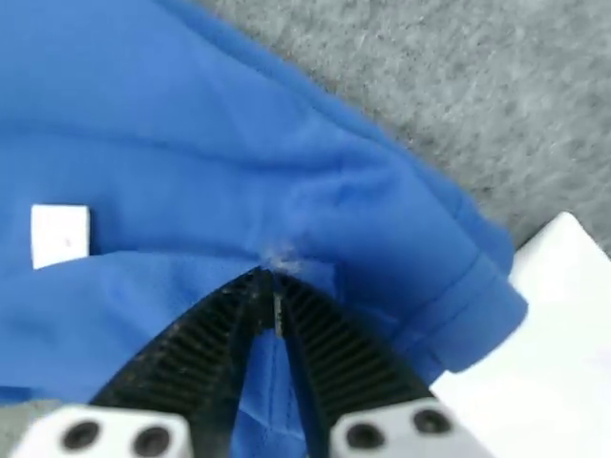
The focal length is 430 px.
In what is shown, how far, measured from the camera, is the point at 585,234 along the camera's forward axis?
0.13 m

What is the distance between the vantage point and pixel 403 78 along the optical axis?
0.407ft

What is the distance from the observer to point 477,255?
11.8 centimetres

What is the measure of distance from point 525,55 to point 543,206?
48 mm

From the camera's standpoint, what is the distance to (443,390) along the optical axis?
155mm

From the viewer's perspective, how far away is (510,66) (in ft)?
0.40

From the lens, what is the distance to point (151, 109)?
117mm

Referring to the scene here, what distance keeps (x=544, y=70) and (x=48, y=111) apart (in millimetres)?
139

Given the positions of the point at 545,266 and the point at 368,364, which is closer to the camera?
the point at 368,364

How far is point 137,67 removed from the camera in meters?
0.11

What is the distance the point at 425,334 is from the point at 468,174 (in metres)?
0.05

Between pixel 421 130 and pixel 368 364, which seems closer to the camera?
pixel 368 364

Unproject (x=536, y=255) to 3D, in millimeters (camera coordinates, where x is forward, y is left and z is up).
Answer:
(136, -74, -10)

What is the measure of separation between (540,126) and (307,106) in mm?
71

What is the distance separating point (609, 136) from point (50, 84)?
0.529ft

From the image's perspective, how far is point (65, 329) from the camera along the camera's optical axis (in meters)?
0.14

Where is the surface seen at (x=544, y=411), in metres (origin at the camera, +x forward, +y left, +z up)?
(0.158, -0.089, -0.069)

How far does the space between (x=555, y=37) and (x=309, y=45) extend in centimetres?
6.7

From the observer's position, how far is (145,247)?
0.13 metres

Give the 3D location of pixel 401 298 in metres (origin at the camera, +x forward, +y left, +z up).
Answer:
(0.127, -0.030, -0.022)
